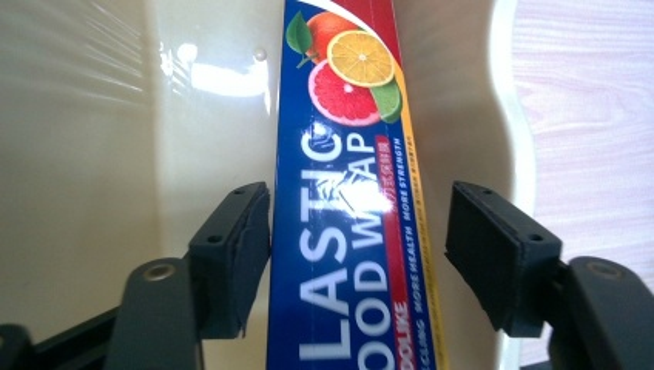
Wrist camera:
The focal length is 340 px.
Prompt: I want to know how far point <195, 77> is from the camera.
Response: 22.1 centimeters

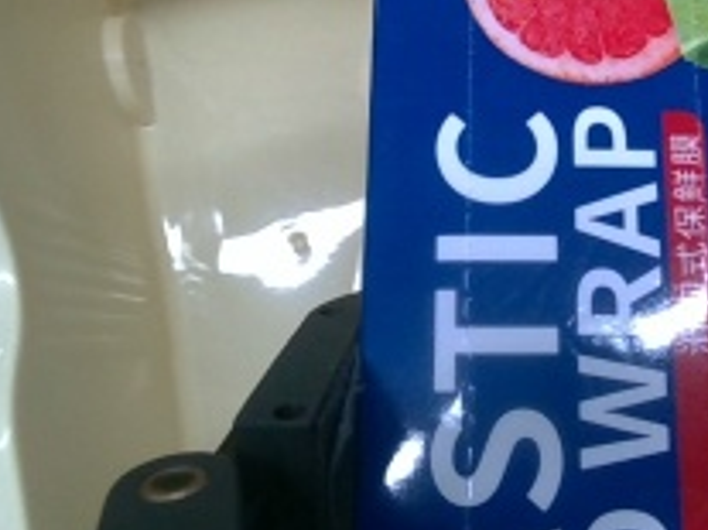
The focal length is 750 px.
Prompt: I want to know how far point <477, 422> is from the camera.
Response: 8.4 centimeters

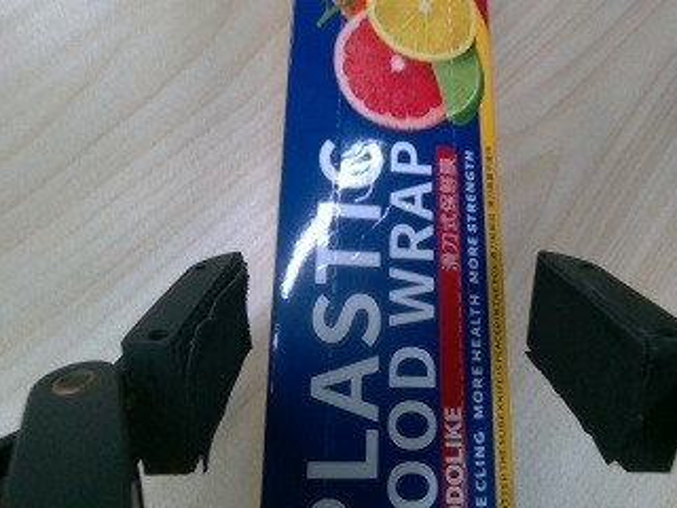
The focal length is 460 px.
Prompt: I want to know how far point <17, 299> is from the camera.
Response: 13.3 centimeters

